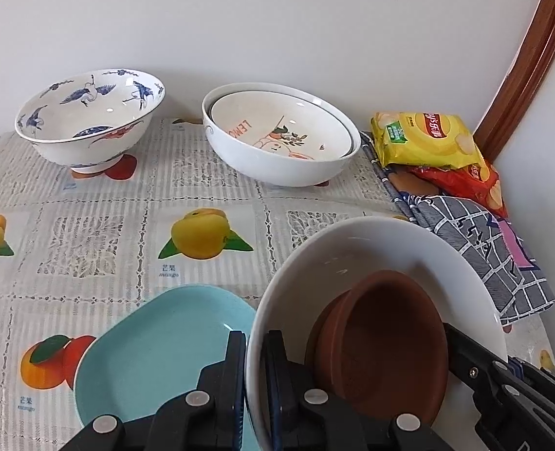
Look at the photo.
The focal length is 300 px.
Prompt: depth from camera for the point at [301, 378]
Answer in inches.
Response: 3.2 in.

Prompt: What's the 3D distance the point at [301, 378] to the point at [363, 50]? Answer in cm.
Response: 48.9 cm.

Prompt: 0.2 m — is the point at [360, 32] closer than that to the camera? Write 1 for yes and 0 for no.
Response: 0

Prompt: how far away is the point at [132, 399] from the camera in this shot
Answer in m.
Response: 0.159 m.

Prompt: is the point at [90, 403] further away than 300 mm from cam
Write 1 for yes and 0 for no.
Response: 0

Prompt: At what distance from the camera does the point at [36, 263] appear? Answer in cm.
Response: 21.1 cm.

